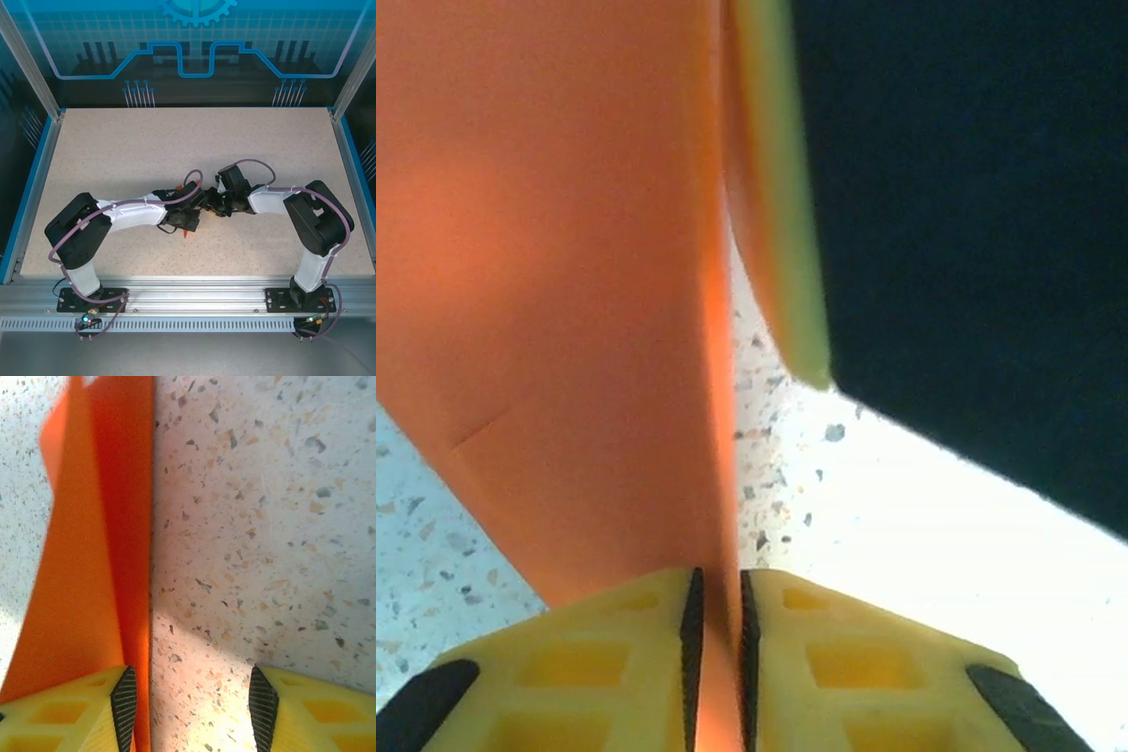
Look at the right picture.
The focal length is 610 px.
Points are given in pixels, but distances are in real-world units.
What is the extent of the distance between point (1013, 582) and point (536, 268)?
0.102 metres

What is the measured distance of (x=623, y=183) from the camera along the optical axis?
9.7cm

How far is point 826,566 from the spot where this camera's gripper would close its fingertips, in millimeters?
25

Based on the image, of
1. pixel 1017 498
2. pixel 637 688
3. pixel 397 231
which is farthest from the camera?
pixel 1017 498

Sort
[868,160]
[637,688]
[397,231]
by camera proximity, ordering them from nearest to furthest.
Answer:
[868,160], [637,688], [397,231]

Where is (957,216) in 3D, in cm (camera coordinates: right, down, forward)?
(1.1, -0.9, 3.5)

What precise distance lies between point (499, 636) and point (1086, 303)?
66 mm

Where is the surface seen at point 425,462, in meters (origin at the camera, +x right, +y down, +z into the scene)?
(-0.054, 0.014, 0.098)

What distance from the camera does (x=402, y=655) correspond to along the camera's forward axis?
0.330 feet

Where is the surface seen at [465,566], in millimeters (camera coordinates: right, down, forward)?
(-49, 32, 101)

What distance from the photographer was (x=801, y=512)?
10.8cm

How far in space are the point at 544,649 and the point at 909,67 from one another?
6.5cm

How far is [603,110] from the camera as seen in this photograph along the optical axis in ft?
0.313

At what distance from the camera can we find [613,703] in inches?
2.21

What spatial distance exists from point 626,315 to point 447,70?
4.7 cm

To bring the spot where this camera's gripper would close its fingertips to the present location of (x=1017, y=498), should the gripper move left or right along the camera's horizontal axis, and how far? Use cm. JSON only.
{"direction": "right", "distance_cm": 5.3}

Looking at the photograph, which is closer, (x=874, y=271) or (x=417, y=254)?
(x=874, y=271)

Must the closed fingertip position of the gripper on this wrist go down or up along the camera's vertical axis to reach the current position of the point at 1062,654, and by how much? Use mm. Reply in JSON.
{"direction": "down", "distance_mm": 19}

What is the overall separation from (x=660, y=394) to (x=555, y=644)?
1.76 inches

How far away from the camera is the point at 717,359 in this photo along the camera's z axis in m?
0.103

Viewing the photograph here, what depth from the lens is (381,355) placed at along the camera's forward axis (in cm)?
9.5

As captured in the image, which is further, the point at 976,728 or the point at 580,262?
the point at 580,262

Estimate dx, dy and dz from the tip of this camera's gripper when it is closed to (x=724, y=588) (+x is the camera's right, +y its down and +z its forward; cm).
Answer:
(0.0, 0.0, 0.6)

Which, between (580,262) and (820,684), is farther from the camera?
(580,262)

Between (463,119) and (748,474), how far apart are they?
7.4 centimetres

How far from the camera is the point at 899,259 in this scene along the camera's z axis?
38 mm

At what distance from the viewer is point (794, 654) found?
0.066 m
